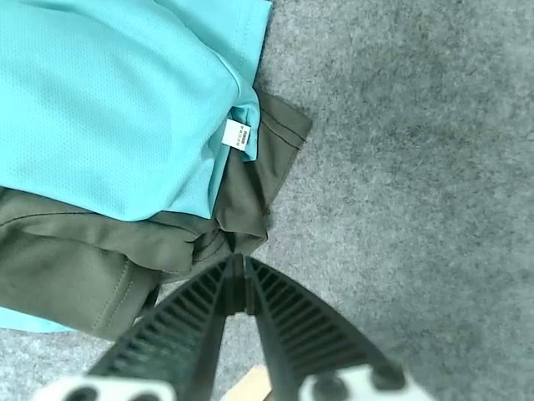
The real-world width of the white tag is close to 0.5 inches.
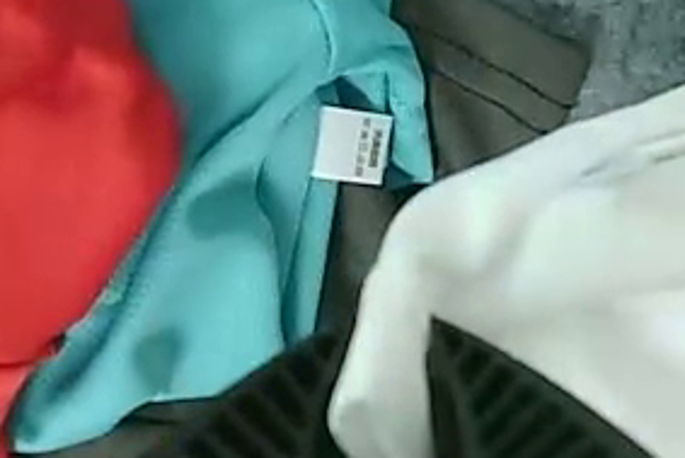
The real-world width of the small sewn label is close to 0.6 inches.
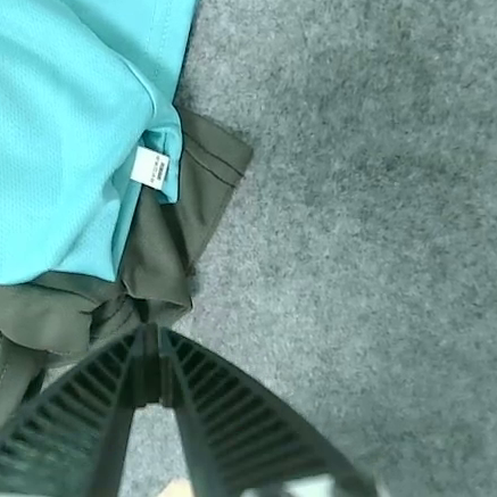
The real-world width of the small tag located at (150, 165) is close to 0.5 inches.
